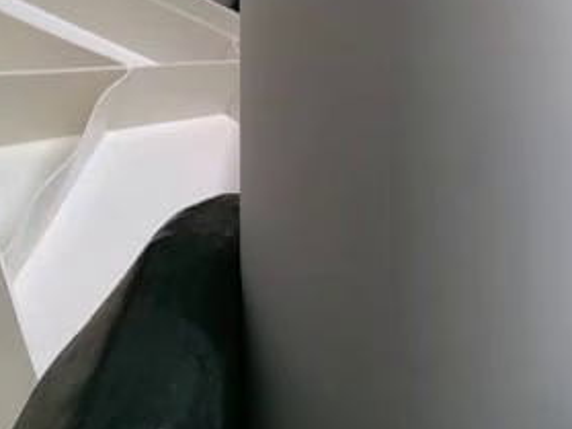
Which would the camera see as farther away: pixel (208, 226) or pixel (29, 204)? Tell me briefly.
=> Pixel (29, 204), it's more distant.
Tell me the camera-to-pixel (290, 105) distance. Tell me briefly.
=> Depth: 6.3 cm.
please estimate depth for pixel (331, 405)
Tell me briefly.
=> The camera is 6.3 cm from pixel (331, 405).
